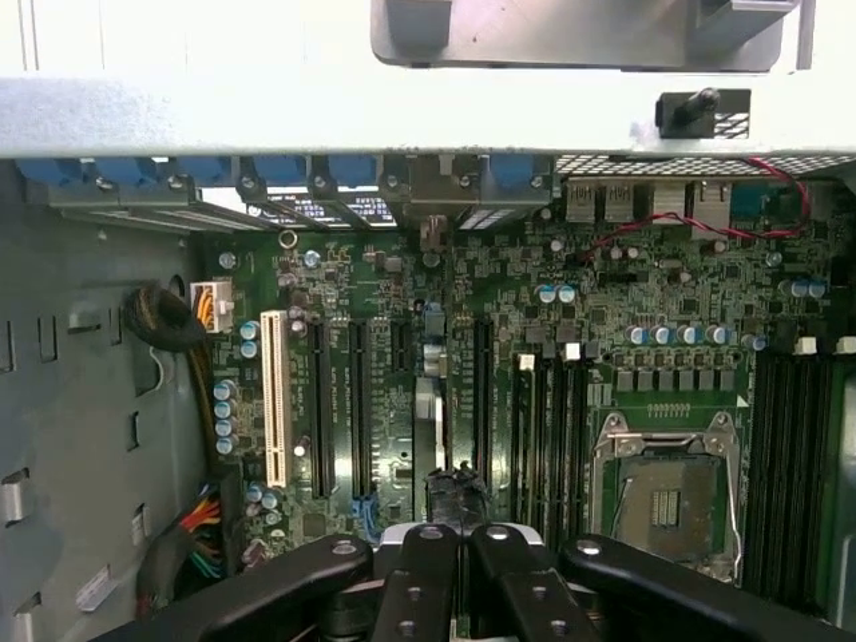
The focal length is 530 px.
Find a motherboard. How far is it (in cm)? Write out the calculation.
Location: (559, 364)
Edges: (216, 389), (775, 383)
Span in pixels = √((775 - 216)² + (389 - 383)²) = 559 px
Real span ≈ 28.1 cm
Distance = focal length × real span / span in pixels = 530 × 28.1 / 559 = 26.6 cm
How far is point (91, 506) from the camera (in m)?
0.18
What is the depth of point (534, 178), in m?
0.15
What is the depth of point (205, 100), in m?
0.11
